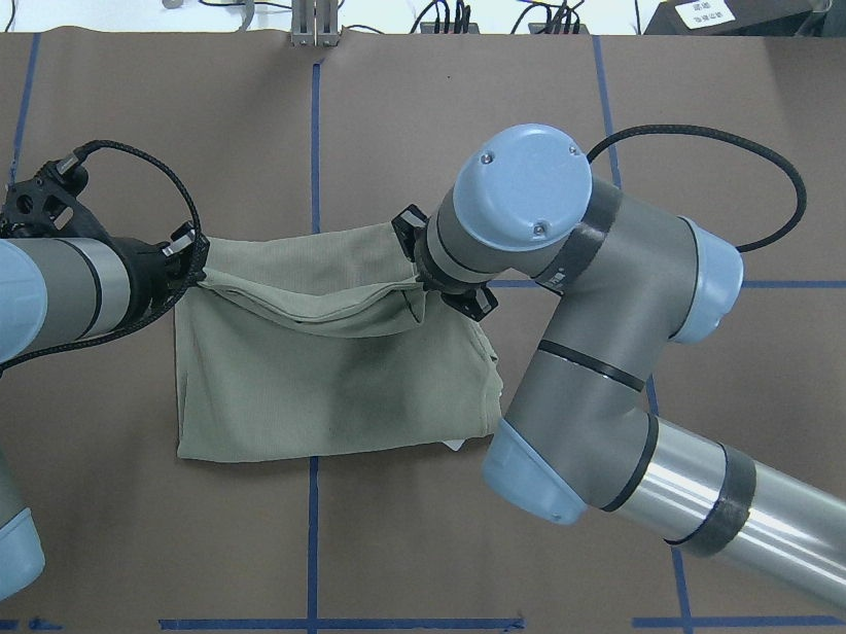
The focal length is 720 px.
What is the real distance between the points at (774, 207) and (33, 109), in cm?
99.8
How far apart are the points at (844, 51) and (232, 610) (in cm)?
113.6
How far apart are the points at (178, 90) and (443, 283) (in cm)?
59.2
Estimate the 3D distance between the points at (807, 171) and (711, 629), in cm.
62.9
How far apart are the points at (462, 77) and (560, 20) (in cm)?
24.4
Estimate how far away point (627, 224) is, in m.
0.46
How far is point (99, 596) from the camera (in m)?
0.76
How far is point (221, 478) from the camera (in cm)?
81.4
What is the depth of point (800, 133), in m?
0.98
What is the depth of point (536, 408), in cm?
48.2
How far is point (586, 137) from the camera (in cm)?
98.2
